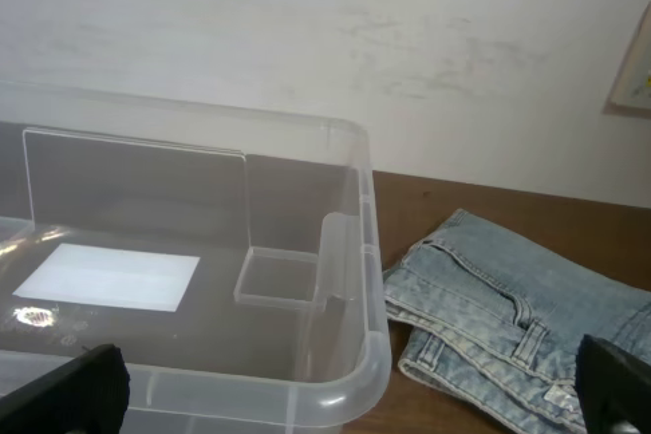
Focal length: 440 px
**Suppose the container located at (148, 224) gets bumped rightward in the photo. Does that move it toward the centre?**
Yes

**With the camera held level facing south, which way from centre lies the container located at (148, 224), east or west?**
East

